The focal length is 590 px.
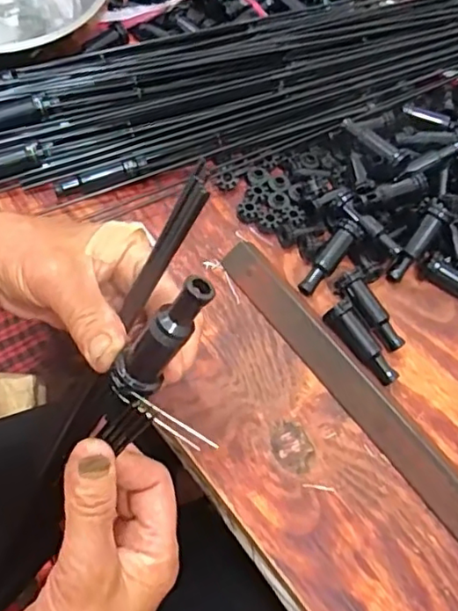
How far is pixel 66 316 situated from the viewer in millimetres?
285

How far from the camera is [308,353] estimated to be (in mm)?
433

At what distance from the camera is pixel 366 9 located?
58.0 centimetres

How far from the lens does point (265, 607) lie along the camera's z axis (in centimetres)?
46.2

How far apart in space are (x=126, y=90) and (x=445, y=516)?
0.402 m

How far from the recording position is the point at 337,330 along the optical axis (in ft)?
1.424

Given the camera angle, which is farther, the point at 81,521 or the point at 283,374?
the point at 283,374

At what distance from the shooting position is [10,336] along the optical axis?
2.247ft

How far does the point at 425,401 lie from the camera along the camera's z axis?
0.431 meters

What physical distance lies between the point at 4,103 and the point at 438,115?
38.9 centimetres

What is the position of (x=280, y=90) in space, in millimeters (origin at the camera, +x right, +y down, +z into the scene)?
(47, -195, 521)

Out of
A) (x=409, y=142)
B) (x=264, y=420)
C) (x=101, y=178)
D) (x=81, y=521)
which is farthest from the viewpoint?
(x=409, y=142)

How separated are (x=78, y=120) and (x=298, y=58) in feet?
0.688

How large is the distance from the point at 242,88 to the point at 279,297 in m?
0.202

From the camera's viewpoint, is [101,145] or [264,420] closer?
[264,420]

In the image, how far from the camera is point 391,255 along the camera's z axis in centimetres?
47.7

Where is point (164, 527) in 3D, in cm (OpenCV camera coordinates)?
(-3.3, 11.3, 31.2)

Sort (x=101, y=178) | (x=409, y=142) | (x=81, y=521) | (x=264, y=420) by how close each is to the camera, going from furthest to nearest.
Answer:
(x=409, y=142), (x=101, y=178), (x=264, y=420), (x=81, y=521)

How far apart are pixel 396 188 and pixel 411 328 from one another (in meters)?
0.111

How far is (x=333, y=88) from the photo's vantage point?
53.2 centimetres

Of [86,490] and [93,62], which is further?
[93,62]

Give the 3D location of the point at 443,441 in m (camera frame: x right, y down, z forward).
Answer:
(0.148, 0.093, 0.419)

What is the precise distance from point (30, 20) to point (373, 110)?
358 millimetres
